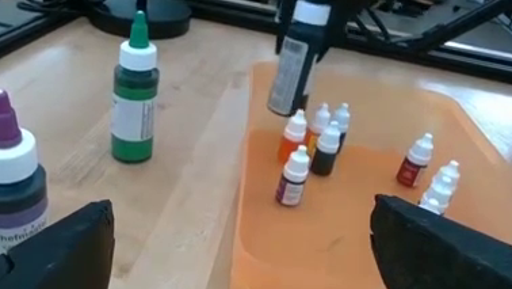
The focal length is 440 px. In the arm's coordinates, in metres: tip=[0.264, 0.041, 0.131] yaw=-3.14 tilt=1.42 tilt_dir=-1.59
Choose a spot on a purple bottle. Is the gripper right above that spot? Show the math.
Purple bottle: pixel (8, 189)
Spot straight below the gripper: below the image
Error right in the image ≈ -0.091 m
Error up in the image ≈ 0.078 m
Image right, in the arm's axes = (cos(yaw), sin(yaw)) = (cos(-3.14), sin(-3.14)) = (-1.000, -0.002)
Image up, in the arm's axes = (-sin(yaw), cos(yaw)) = (0.002, -1.000)
Move = error right · image right + error up · image up = -0.091 · (-1.000, -0.002) + 0.078 · (0.002, -1.000) = (0.091, -0.078) m
Target = tip + move = (0.264, 0.041) + (0.091, -0.078) = (0.355, -0.037) m
Length of the move = √(0.091² + (-0.078)²) = 0.120 m
Lined up (within 0.02 m)? 0.120 ≥ 0.02, so no
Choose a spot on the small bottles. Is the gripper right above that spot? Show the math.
Small bottles: pixel (325, 158)
Spot straight below the gripper: below the image
Error right in the image ≈ 0.111 m
Error up in the image ≈ 0.224 m
Image right, in the arm's axes = (cos(yaw), sin(yaw)) = (cos(-3.14), sin(-3.14)) = (-1.000, -0.002)
Image up, in the arm's axes = (-sin(yaw), cos(yaw)) = (0.002, -1.000)
Move = error right · image right + error up · image up = 0.111 · (-1.000, -0.002) + 0.224 · (0.002, -1.000) = (-0.111, -0.224) m
Target = tip + move = (0.264, 0.041) + (-0.111, -0.224) = (0.153, -0.183) m
Length of the move = √((-0.111)² + (-0.224)²) = 0.250 m
Lined up (within 0.02 m)? 0.250 ≥ 0.02, so no
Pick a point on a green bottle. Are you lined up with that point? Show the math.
Green bottle: pixel (134, 94)
Spot straight below the gripper: below the image
Error right in the image ≈ -0.050 m
Error up in the image ≈ 0.216 m
Image right, in the arm's axes = (cos(yaw), sin(yaw)) = (cos(-3.14), sin(-3.14)) = (-1.000, -0.002)
Image up, in the arm's axes = (-sin(yaw), cos(yaw)) = (0.002, -1.000)
Move = error right · image right + error up · image up = -0.050 · (-1.000, -0.002) + 0.216 · (0.002, -1.000) = (0.050, -0.216) m
Target = tip + move = (0.264, 0.041) + (0.050, -0.216) = (0.314, -0.175) m
Length of the move = √(0.050² + (-0.216)²) = 0.222 m
Lined up (within 0.02 m)? 0.222 ≥ 0.02, so no
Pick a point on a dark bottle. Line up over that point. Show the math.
Dark bottle: pixel (293, 67)
Spot straight below the gripper: below the image
Error right in the image ≈ 0.073 m
Error up in the image ≈ 0.256 m
Image right, in the arm's axes = (cos(yaw), sin(yaw)) = (cos(-3.14), sin(-3.14)) = (-1.000, -0.002)
Image up, in the arm's axes = (-sin(yaw), cos(yaw)) = (0.002, -1.000)
Move = error right · image right + error up · image up = 0.073 · (-1.000, -0.002) + 0.256 · (0.002, -1.000) = (-0.072, -0.256) m
Target = tip + move = (0.264, 0.041) + (-0.072, -0.256) = (0.192, -0.215) m
Length of the move = √((-0.072)² + (-0.256)²) = 0.266 m
Lined up before moving (within 0.02 m)? 0.266 ≥ 0.02, so no
